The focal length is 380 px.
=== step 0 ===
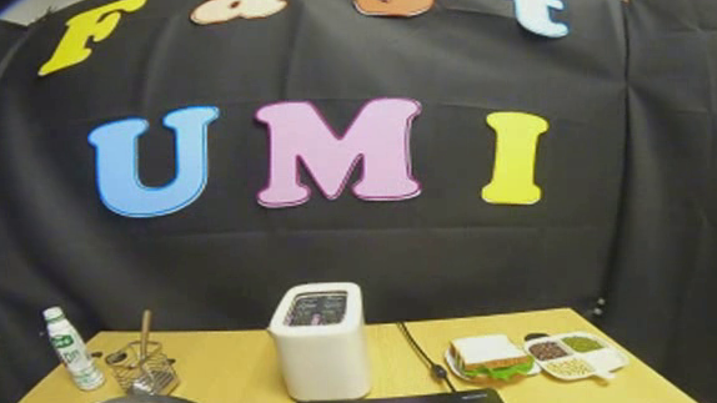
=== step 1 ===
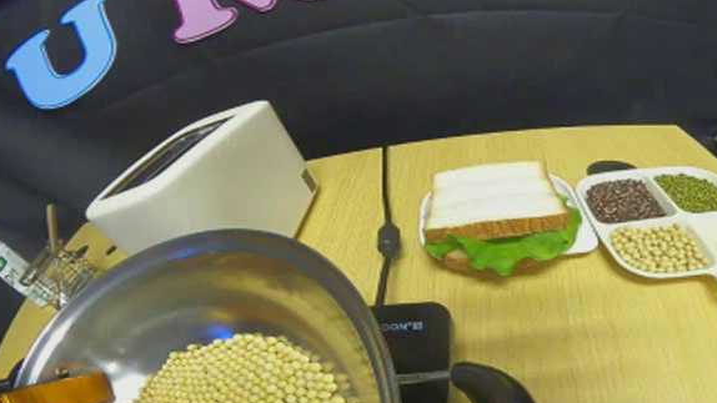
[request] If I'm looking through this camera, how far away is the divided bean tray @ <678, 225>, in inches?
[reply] 7.6
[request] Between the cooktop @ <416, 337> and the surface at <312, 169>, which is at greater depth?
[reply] surface at <312, 169>
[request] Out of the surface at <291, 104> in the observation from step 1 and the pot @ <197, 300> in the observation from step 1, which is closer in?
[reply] pot @ <197, 300> in the observation from step 1
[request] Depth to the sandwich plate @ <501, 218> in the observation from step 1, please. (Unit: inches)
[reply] 8.8
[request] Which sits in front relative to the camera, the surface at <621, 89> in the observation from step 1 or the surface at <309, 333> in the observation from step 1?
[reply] surface at <309, 333> in the observation from step 1
